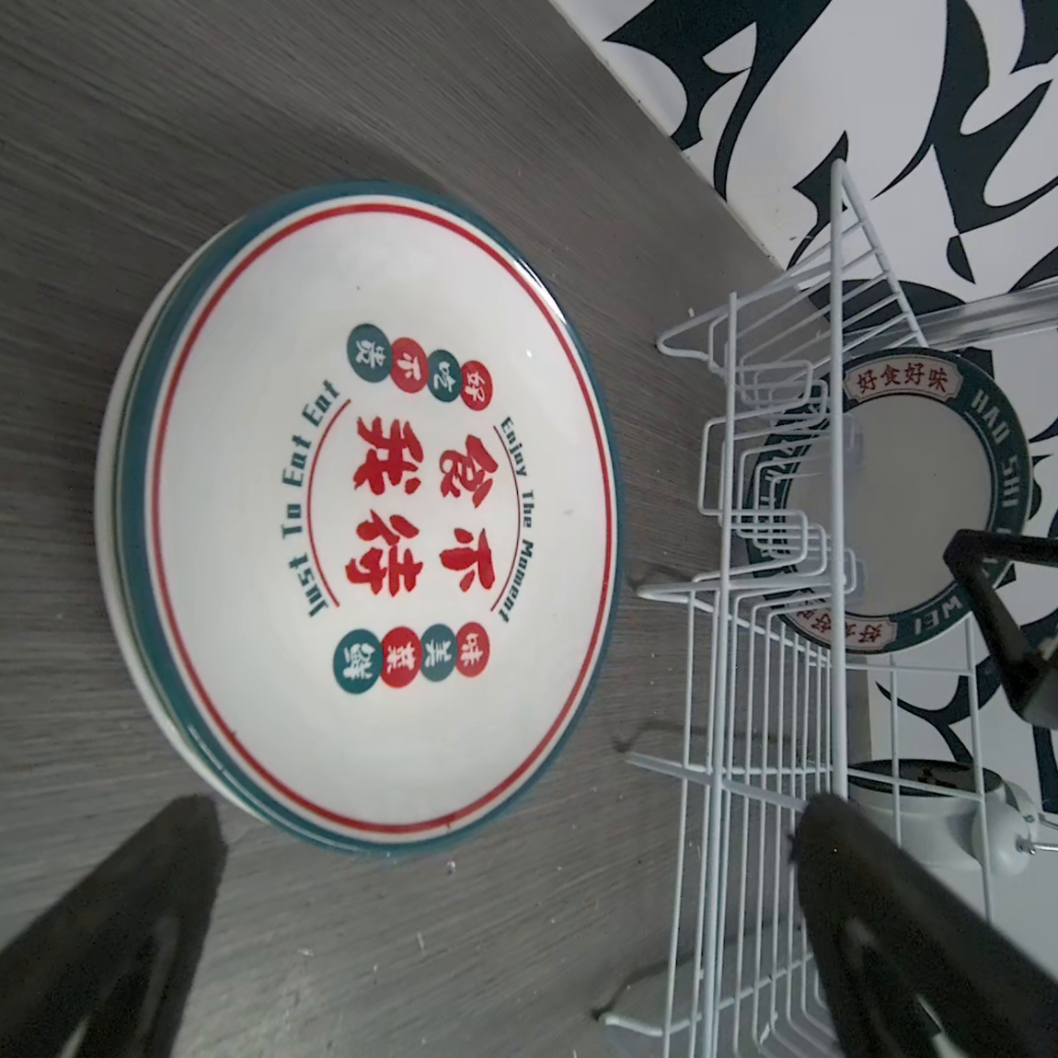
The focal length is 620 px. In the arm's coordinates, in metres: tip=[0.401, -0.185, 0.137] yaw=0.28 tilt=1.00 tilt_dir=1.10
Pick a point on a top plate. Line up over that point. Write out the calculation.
Top plate: at (363, 508)
Spot straight below the gripper: (495, 834)
Offset right in the picture ~ 0.045 m (measured parallel to the ground, though from here the point appears left of the landing spot)
Offset up in the picture ~ 0.064 m
Picture right, in the arm's axes = (cos(yaw), sin(yaw)) = (cos(0.28), sin(0.28)) = (0.961, 0.276)
Picture up, in the arm's axes = (-sin(yaw), cos(yaw)) = (-0.276, 0.961)
Move = offset right * picture right + offset up * picture up = 0.045 * (0.961, 0.276) + 0.064 * (-0.276, 0.961) = (0.026, 0.074) m
Target = tip + move = (0.401, -0.185) + (0.026, 0.074) = (0.427, -0.111) m
Length of the move = sqrt(0.026**2 + 0.074**2) = 0.078 m
Lined up before the move (within 0.02 m)? 0.078 >= 0.02, so no
